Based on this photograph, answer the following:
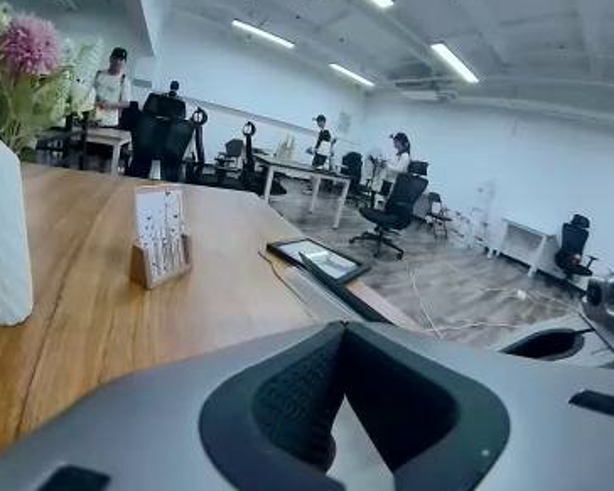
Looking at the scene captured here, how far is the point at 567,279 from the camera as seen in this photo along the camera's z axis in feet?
9.415

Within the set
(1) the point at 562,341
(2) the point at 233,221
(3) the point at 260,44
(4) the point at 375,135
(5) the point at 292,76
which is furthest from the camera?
(4) the point at 375,135

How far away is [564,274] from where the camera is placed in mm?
2960

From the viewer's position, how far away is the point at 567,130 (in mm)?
2780

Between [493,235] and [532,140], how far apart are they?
1.952 meters

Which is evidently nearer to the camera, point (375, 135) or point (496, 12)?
point (496, 12)

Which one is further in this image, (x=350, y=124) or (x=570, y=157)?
(x=350, y=124)

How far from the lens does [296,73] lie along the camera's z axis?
505.1 cm

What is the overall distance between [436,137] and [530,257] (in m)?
3.199

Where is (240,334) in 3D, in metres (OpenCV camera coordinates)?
(-0.088, 0.118, 0.333)

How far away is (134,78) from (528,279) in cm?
791.1

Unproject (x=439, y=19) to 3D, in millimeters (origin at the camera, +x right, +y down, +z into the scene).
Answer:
(2024, -3533, 2706)

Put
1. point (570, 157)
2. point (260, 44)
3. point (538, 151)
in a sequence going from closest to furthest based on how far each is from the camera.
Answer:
point (570, 157) → point (538, 151) → point (260, 44)

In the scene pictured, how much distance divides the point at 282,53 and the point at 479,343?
624.0cm

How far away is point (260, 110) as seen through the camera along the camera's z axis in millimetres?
5157

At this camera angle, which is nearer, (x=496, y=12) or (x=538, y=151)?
(x=496, y=12)

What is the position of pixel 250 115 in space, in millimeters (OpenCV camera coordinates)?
(-1311, -2818, 5141)

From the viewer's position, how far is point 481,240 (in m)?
4.155

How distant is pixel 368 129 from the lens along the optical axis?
5759 mm

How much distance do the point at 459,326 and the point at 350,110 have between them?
562.8 centimetres

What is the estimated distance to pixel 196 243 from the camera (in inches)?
21.21

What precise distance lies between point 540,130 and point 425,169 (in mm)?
2950

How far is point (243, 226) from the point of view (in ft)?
2.335
